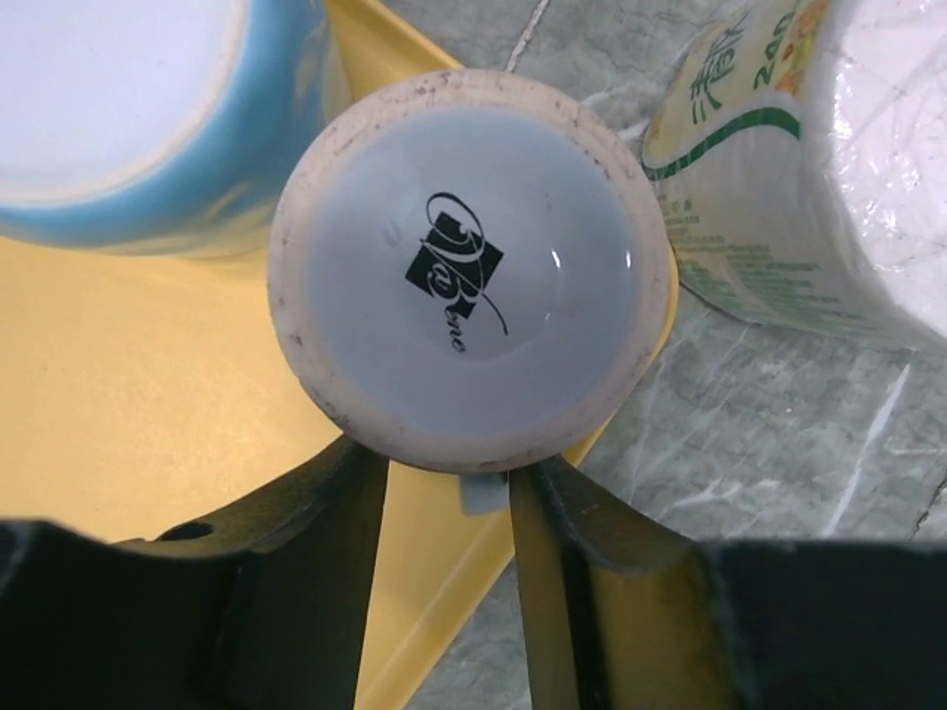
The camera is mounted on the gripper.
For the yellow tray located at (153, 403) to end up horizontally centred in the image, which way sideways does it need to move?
Right.
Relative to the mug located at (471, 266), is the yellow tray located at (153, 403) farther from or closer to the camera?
Farther.
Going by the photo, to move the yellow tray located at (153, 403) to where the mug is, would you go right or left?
Right.
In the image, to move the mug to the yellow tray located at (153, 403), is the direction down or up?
Down.
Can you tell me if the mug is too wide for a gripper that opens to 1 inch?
Yes.
